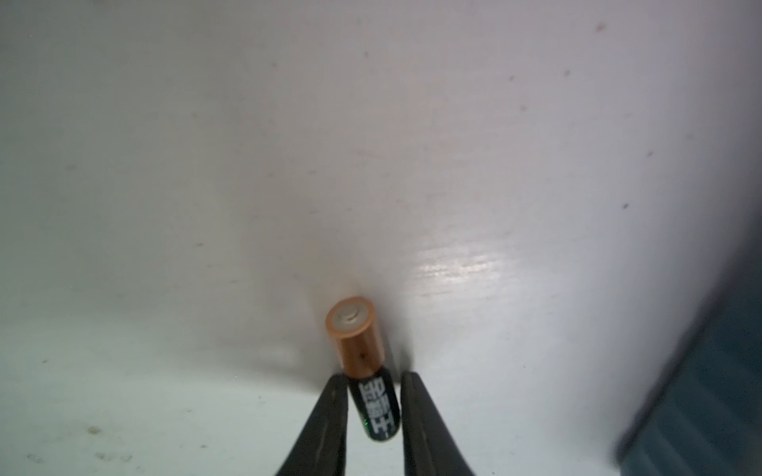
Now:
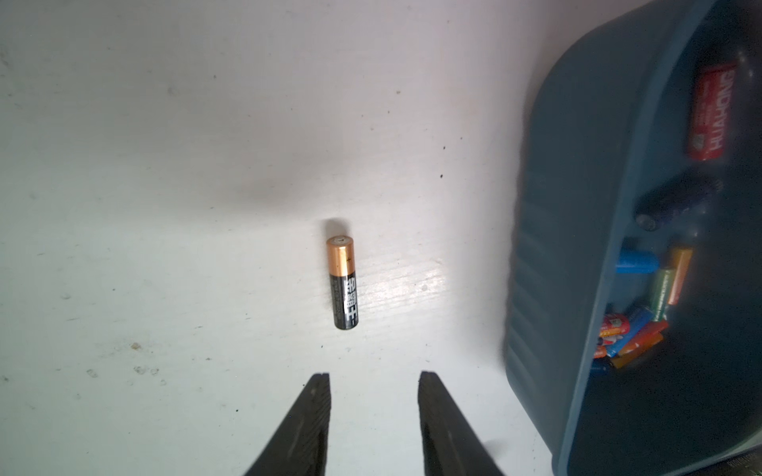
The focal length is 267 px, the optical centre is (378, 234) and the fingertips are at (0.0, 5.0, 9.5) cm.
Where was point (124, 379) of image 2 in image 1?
[83, 465]
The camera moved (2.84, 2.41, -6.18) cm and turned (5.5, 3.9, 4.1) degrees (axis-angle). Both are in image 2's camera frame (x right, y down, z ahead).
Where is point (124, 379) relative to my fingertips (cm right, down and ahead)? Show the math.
Same point in image 1: (83, 465)
Lens distortion: small
Corrected for the turn = (83, 465) rotated by (-5.5, -3.9, -4.1) degrees = (26, 565)
Disparity in y = 565 - 379 = 186 px
Pixels from centre = 565 - 234 = 331 px
Depth = (focal length * move down - pixels from centre * move ahead) / disparity = (267 * 2.41 - 331 * (-6.18)) / 186 = (643.47 - (-2045.58)) / 186 = 2689.05 / 186 = 14.5 cm
Right of the camera ≈ -13.8 cm
Down from the camera ≈ 7.4 cm
Offset = (right, down, depth) - fingertips = (-13.8, 7.4, 14.5) - (0.0, 5.0, 9.5) = (-13.8, 2.4, 5.0) cm
Is that point where the fingertips would close? no
